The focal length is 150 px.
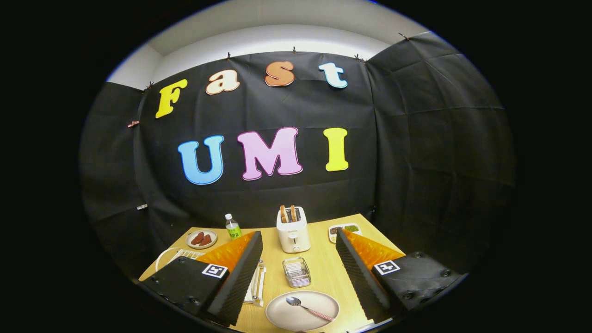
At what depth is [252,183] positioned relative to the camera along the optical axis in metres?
0.820

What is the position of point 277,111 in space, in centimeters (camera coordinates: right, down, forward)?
(-13.0, -40.8, 80.3)

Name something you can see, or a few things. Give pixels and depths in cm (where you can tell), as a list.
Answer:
- small wire basket [296, 272]
- table [324, 268]: 44.0 cm
- round beige plate [302, 309]

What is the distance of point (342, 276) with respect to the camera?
1.244 feet

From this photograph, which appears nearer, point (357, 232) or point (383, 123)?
point (357, 232)

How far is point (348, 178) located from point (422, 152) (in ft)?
1.728

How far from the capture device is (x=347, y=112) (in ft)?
2.907

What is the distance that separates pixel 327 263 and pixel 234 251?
0.511m

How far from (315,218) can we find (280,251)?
0.384m

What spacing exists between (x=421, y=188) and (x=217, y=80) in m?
1.516

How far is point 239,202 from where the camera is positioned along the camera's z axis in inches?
32.27

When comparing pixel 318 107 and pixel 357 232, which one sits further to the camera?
pixel 318 107

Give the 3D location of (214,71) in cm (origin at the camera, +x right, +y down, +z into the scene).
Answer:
(-59.4, -80.7, 68.3)

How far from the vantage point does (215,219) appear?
0.808 meters

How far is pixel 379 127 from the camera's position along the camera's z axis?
0.931 meters

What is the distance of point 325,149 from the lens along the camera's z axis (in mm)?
881

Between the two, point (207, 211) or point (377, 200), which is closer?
point (207, 211)

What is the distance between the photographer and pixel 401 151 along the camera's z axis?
82.2cm
